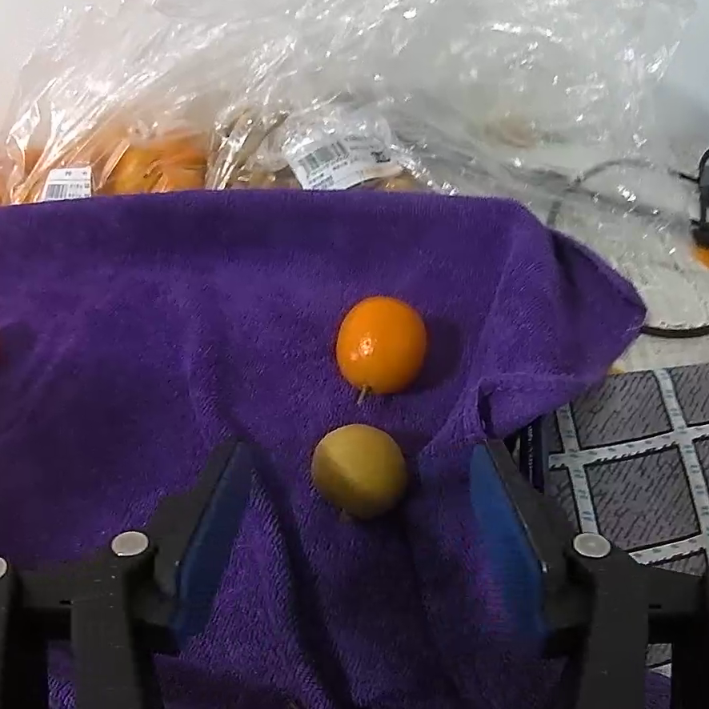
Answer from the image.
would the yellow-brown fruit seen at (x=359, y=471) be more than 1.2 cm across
Yes.
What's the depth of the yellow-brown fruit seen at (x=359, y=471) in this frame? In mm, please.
Approximately 130 mm.
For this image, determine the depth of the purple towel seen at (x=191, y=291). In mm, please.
About 216 mm from the camera.
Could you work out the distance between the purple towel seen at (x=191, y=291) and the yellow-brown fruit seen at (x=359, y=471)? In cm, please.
Best guess: 12.7 cm.
